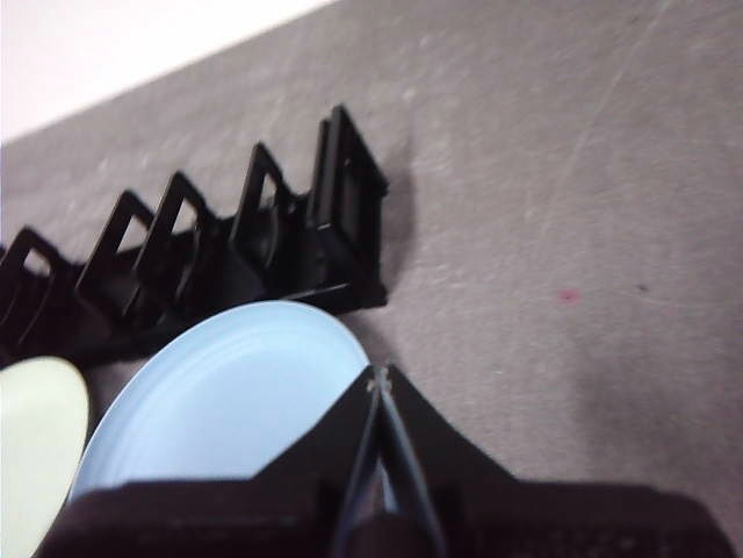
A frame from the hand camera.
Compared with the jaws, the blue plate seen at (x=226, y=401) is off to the left.
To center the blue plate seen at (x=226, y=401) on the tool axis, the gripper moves 100 mm left and 125 mm down.
